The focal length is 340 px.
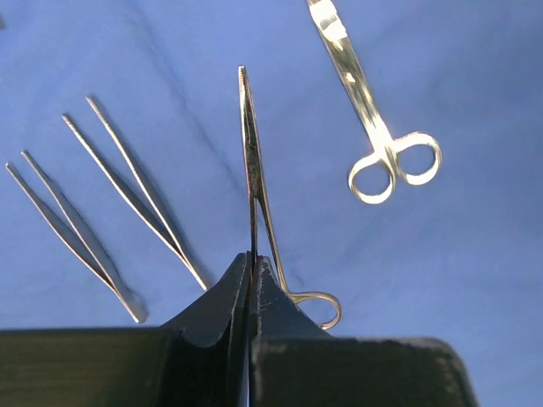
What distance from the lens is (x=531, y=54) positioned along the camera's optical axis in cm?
16.9

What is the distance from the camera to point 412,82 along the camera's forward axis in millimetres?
179

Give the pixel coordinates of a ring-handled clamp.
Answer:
(249,151)

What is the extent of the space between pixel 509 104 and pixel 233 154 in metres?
0.151

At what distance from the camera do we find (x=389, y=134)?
0.621ft

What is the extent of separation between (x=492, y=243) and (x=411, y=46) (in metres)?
0.127

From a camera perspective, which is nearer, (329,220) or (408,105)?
(408,105)

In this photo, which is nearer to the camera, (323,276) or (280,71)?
(280,71)

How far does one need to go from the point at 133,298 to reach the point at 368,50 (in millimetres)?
220

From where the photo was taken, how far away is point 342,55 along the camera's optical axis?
17.6 cm

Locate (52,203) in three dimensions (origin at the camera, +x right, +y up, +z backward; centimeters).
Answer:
(-14.3, 0.0, -22.2)

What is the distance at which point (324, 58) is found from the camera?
0.584ft

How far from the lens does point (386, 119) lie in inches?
7.34

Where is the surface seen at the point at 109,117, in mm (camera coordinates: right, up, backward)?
(-94, 50, -199)

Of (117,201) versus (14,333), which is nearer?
(14,333)

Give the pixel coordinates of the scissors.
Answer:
[360,92]

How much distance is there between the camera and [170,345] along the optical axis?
0.037 metres

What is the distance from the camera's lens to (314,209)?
20.9cm

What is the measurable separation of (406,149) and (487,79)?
0.051 metres

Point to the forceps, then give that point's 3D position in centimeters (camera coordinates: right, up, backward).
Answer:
[167,235], at (-6.8, -2.1, -22.3)
